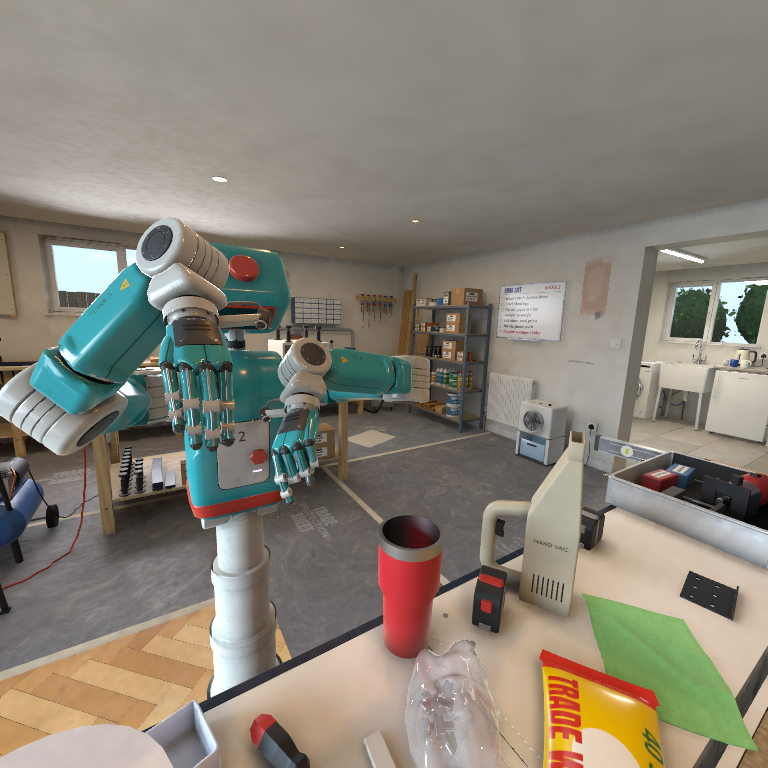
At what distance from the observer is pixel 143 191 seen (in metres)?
2.63

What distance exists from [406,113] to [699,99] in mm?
1145

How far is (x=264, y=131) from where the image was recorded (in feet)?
5.69

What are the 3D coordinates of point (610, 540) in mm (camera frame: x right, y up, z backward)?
(512, -353, -809)

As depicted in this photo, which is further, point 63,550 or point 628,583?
point 63,550

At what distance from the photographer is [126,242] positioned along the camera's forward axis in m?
3.94

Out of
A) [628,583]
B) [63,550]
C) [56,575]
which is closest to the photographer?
[628,583]

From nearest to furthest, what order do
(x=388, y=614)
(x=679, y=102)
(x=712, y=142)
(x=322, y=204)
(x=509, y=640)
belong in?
(x=388, y=614), (x=509, y=640), (x=679, y=102), (x=712, y=142), (x=322, y=204)

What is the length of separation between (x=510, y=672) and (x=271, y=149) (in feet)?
7.59

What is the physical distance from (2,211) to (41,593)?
3.53 metres

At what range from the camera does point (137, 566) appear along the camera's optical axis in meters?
1.93

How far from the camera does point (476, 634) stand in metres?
0.55

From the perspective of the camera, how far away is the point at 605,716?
0.41 meters

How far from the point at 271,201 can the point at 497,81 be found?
6.430ft

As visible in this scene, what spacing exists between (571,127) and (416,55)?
84.6 cm

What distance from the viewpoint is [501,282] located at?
4.26m

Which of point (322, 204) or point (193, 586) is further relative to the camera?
point (322, 204)

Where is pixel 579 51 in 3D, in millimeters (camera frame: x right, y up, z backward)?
(640, 1088, -1172)

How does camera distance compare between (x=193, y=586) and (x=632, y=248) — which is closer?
(x=193, y=586)

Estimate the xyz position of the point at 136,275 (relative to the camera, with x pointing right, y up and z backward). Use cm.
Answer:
(-22.2, 9.7, -32.2)

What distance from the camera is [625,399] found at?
3256 millimetres

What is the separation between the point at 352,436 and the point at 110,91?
3360mm

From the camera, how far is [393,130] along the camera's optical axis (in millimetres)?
1690
